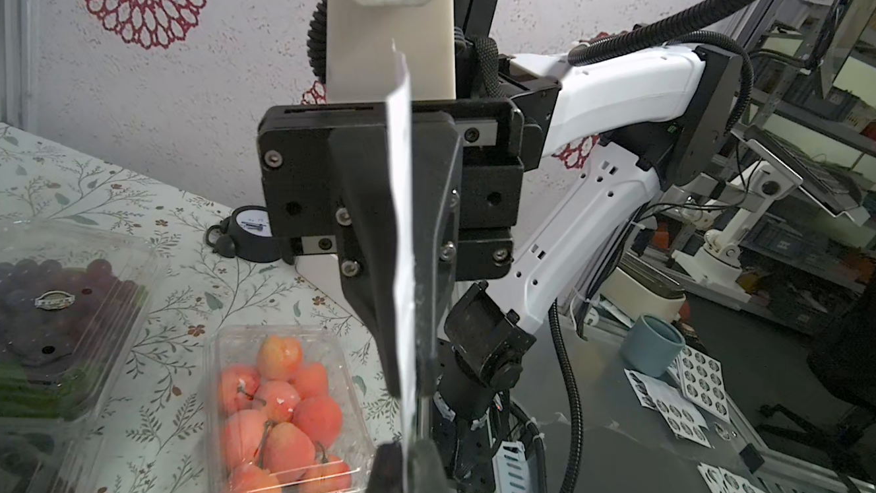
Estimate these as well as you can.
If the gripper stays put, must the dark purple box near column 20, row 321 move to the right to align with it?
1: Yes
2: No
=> 1
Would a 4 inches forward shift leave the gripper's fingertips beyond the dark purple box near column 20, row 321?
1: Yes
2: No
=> 2
